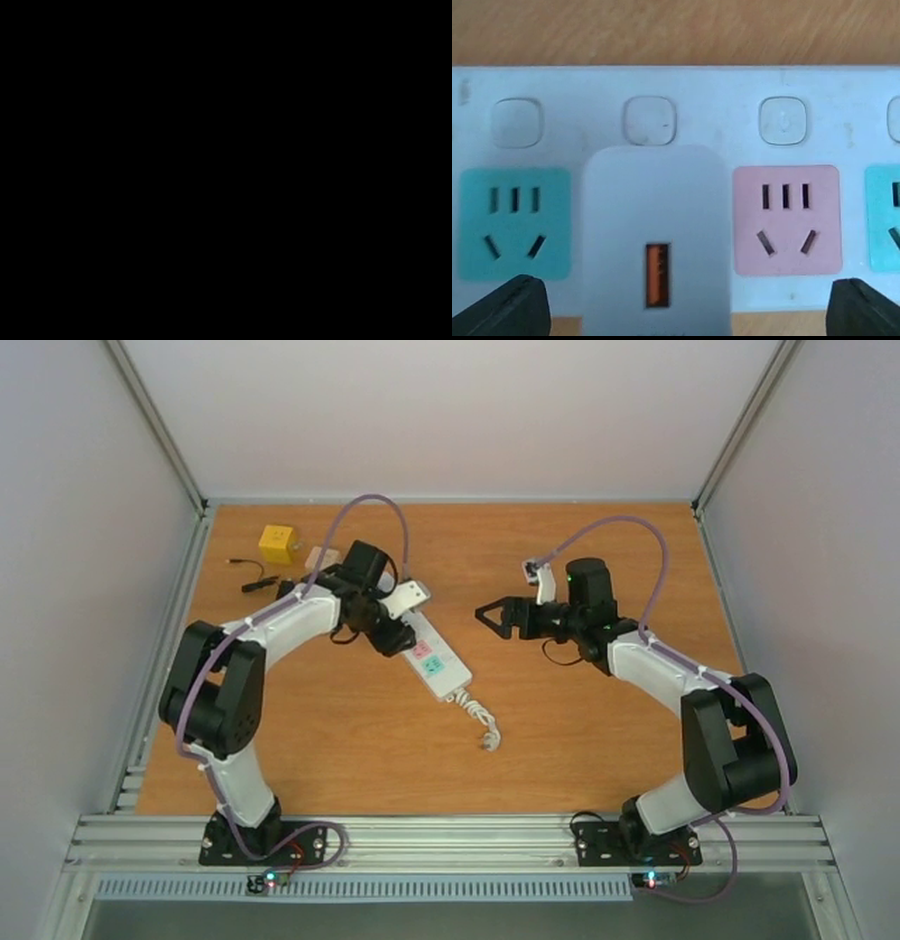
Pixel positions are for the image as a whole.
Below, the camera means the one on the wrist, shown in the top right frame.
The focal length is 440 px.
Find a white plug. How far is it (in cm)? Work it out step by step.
Position in the image: (656, 272)
Edges: (583, 278), (729, 278)
Size in pixels = 729 - 583 = 146 px
True size ≈ 2.8 cm
Depth = focal length * true size / size in pixels = 440 * 2.8 / 146 = 8.4 cm
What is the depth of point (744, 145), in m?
0.137
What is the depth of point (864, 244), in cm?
13.6
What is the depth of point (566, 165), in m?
0.134
